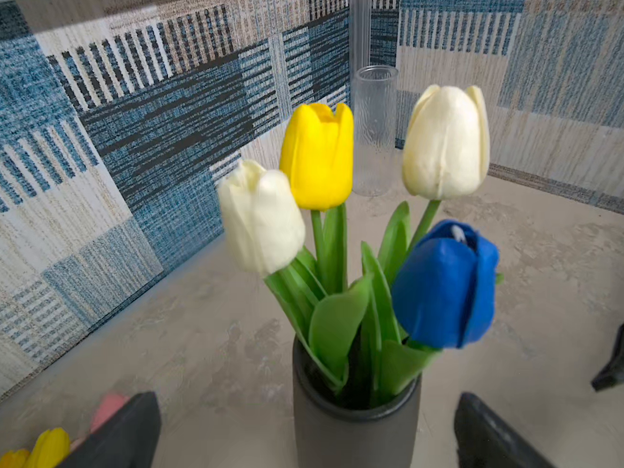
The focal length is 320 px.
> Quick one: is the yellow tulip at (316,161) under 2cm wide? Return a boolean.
False
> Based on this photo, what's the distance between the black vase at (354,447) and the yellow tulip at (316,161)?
They're about 13.7cm apart.
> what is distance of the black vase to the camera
Close to 16.4cm.
